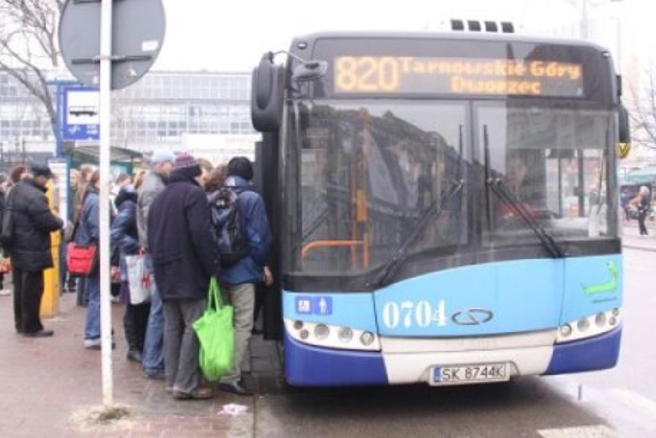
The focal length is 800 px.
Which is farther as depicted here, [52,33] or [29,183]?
[52,33]

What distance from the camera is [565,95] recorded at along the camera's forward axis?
6060mm

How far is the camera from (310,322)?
5.69 metres

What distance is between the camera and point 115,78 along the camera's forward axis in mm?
5722

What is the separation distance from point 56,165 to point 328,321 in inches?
342

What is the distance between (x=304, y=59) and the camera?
576 centimetres

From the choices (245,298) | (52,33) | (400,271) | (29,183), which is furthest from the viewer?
(52,33)

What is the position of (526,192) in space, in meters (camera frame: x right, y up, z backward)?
(1.47, 0.20, -5.88)

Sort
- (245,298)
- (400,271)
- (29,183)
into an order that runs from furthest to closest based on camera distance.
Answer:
(29,183)
(245,298)
(400,271)

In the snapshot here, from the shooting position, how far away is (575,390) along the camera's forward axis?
680 centimetres

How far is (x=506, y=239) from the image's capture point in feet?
18.9

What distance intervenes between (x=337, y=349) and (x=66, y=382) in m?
2.53

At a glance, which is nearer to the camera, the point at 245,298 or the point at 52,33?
the point at 245,298

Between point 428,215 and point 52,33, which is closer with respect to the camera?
point 428,215

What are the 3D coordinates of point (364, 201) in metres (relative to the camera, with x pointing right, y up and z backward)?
(0.26, 0.13, -5.72)

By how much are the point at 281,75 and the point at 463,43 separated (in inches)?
54.6

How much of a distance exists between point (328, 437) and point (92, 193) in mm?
4428

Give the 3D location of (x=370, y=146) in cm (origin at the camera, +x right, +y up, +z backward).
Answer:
(30, 52, -575)

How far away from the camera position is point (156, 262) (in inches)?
247

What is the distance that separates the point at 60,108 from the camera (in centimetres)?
1078

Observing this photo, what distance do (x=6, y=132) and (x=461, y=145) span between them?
7380 cm

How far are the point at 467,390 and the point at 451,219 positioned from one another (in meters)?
1.86

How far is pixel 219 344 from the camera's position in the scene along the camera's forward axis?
20.2ft
